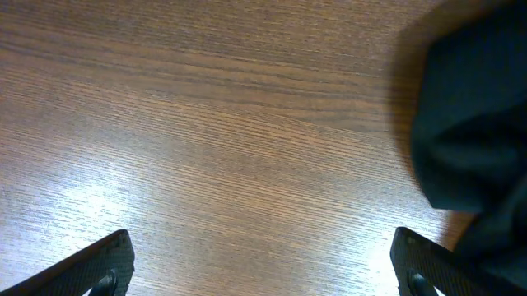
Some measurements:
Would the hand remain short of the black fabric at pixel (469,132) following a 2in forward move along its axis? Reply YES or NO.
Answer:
YES
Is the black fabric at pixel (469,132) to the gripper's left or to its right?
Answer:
right
